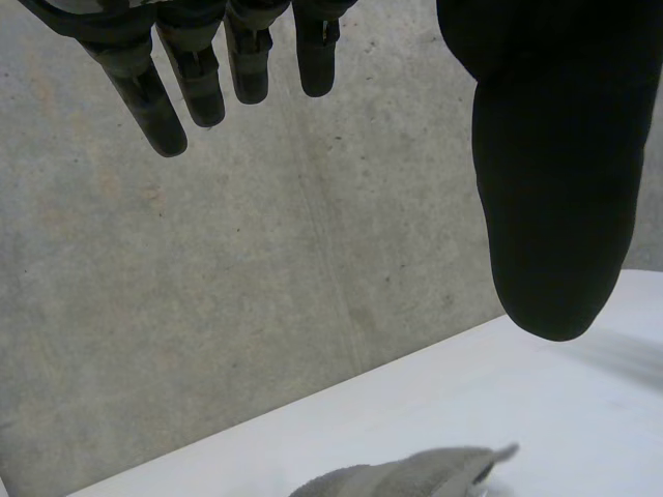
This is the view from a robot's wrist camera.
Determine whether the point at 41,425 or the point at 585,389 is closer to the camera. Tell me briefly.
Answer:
The point at 585,389.
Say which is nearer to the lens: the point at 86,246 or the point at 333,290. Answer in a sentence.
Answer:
The point at 86,246 is in front.
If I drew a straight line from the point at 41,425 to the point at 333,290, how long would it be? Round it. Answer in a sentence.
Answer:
The distance is about 20 inches.
